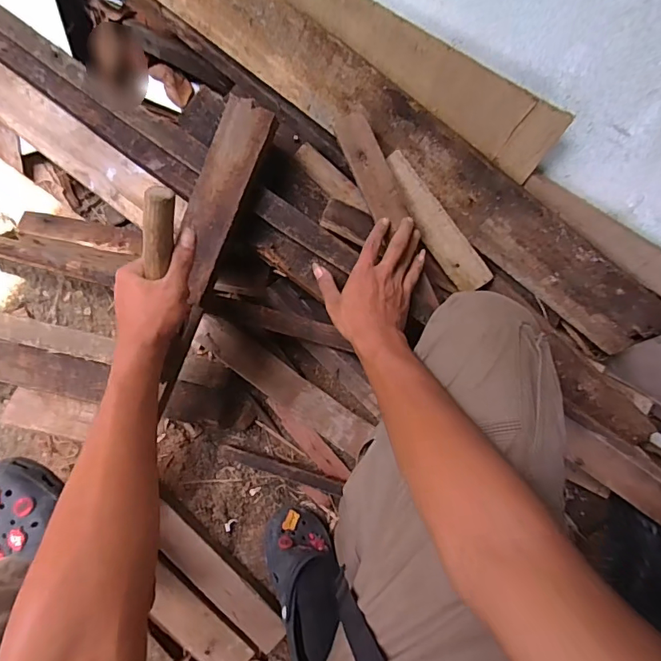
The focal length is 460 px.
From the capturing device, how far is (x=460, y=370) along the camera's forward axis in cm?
44.9

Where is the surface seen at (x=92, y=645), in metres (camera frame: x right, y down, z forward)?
(-0.140, 0.186, 0.270)

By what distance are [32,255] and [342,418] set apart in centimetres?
49.1

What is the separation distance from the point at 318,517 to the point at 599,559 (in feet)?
1.464

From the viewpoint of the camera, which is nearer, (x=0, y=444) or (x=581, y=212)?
(x=581, y=212)

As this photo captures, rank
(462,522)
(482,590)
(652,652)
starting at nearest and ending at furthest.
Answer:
(652,652) < (482,590) < (462,522)

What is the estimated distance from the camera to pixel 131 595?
30.2 centimetres

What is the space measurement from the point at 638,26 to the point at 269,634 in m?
0.900

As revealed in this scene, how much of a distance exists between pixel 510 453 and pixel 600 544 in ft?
1.542

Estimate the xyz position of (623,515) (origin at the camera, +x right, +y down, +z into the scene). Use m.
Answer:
(0.454, 0.287, 0.708)

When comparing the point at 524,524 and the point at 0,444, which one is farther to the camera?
the point at 0,444

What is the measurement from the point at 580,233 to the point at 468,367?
28.6 centimetres

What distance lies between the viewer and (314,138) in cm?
62.9

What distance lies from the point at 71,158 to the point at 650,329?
0.800 metres

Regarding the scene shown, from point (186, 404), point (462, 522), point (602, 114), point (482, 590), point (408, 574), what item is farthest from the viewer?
point (186, 404)

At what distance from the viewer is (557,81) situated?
0.535m

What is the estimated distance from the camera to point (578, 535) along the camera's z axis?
0.731 metres

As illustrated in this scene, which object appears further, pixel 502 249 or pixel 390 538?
pixel 502 249

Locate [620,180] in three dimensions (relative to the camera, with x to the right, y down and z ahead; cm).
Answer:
(35.8, -18.5, 56.4)

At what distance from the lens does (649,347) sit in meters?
0.665

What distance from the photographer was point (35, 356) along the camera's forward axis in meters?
0.677

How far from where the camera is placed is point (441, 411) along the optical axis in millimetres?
383

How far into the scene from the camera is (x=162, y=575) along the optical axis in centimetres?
65.8
